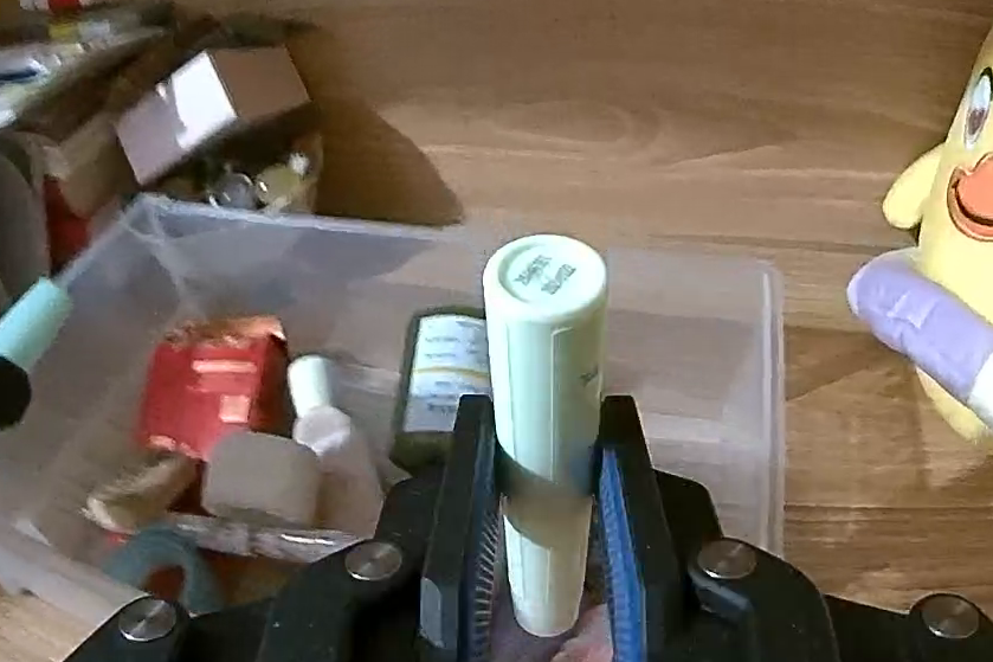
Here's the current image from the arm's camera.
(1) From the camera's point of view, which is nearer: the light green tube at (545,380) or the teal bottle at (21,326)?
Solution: The light green tube
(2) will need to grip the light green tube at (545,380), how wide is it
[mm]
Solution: 15 mm
